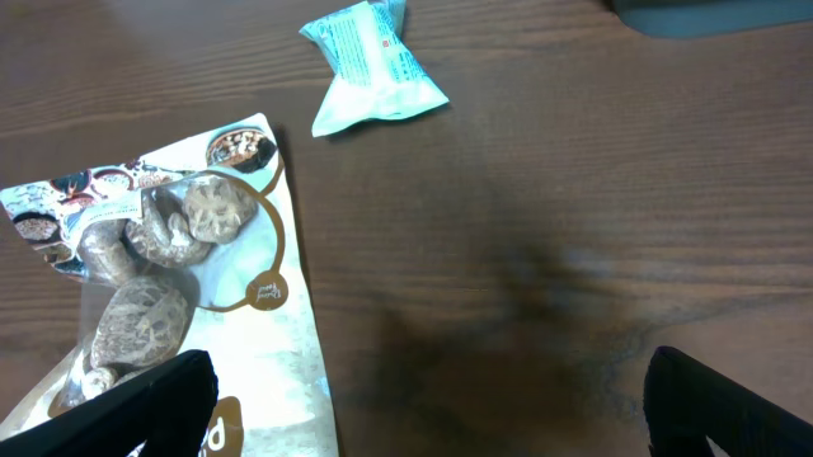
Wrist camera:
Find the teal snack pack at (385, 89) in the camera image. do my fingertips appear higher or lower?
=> The fingertips are lower in the camera image.
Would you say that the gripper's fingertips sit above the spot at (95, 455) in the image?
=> Yes.
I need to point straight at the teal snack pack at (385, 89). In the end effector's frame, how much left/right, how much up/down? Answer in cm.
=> You'd move 1.5 centimeters to the left and 3.7 centimeters up.
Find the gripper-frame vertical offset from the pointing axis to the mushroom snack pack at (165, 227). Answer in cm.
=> It's 2.8 centimeters down.
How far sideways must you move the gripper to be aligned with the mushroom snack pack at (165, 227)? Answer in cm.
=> My estimate is 13.5 centimeters to the left.
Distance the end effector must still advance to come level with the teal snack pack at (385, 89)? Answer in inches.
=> 7.8 inches or so.
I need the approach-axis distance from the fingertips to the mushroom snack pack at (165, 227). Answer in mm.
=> Around 134 millimeters forward.
